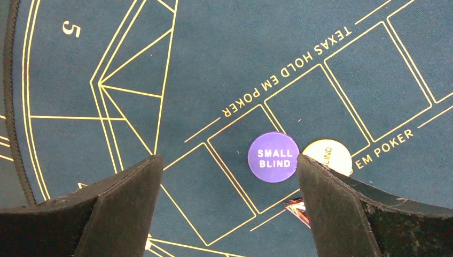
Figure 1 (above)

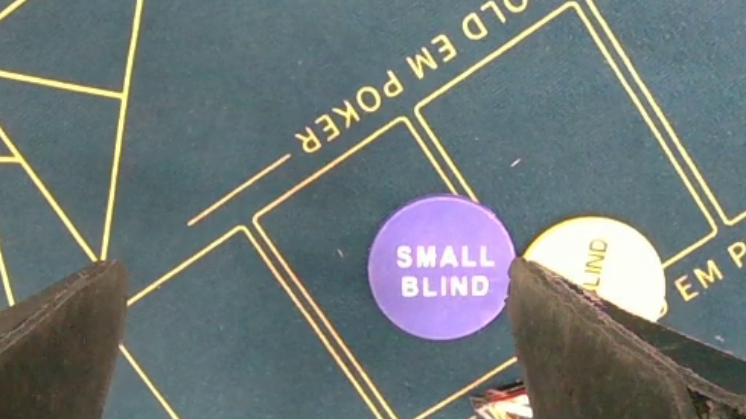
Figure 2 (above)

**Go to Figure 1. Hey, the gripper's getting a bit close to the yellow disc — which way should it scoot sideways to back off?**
Left

